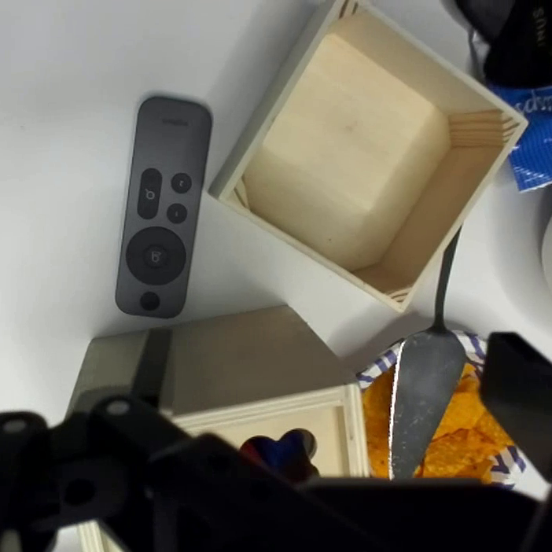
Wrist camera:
Question: If the arm on the image's left takes whichever of the two is further left, which does it take, the remote control at (166, 207) or the spatula at (426, 377)?
Answer: the remote control

Question: Which side should I shove the spatula at (426, 377) from, left or right, so it slides out of the frame across the closer side edge?
Answer: left

